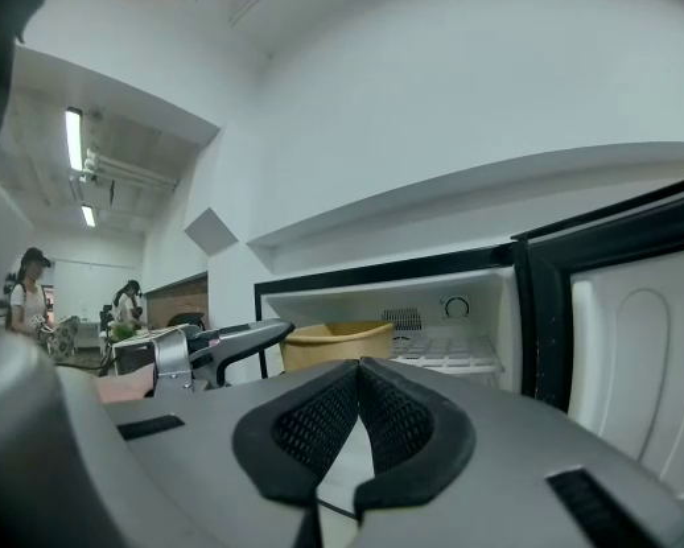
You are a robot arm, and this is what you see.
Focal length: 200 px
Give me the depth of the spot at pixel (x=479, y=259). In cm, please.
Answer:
16.5 cm
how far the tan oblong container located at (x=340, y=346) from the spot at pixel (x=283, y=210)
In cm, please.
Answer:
67.4 cm
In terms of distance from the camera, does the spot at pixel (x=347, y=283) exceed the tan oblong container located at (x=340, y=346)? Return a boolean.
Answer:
true
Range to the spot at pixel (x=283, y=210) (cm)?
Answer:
74.4 cm
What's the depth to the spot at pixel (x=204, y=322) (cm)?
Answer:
100.7 cm
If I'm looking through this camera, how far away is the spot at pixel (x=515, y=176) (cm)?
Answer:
40.0 cm
